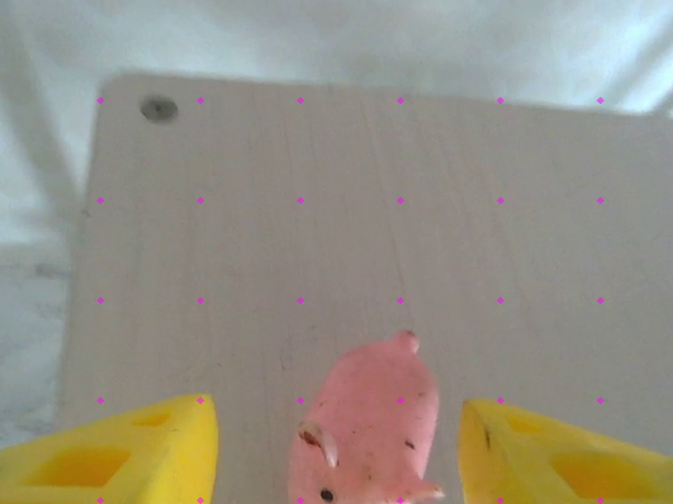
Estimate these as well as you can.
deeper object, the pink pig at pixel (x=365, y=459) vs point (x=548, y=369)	Point (x=548, y=369).
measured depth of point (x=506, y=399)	14.5 centimeters.
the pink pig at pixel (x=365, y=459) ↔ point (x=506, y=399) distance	6.1 centimeters.
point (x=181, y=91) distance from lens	18.1 centimeters.
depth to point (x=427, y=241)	17.0 centimeters.
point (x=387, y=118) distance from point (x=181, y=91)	7.8 centimeters.
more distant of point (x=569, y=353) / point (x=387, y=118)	Point (x=387, y=118).
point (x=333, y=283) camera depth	15.3 centimeters.
